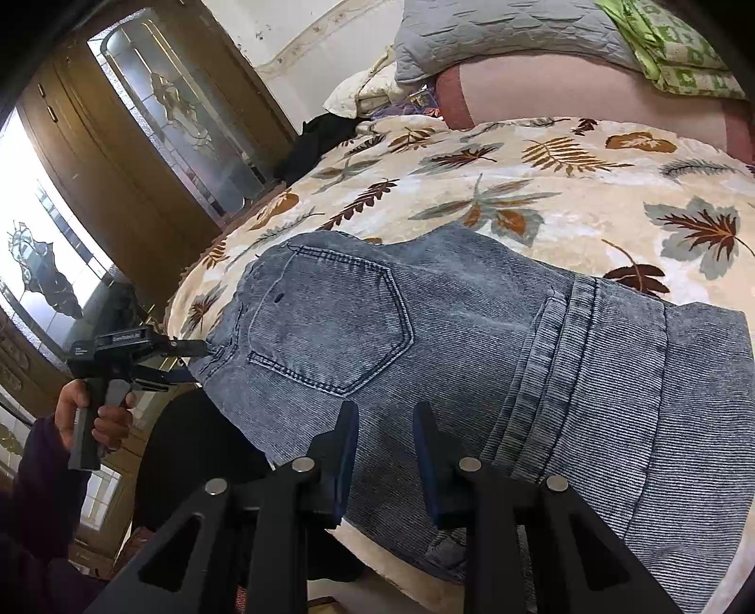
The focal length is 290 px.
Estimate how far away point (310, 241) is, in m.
0.259
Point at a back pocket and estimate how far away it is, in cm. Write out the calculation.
Location: (331, 322)
Edge pixels: (310, 386), (361, 258)
Span in the image = sqrt((361 - 310)^2 + (386 - 258)^2) = 138 px
Physical span: about 10.6 cm
Depth = focal length * physical span / span in the image = 290 * 10.6 / 138 = 22.3 cm
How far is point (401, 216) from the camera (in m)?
0.342
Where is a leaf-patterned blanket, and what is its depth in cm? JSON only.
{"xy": [371, 186], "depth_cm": 45.4}
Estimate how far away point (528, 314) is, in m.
0.166
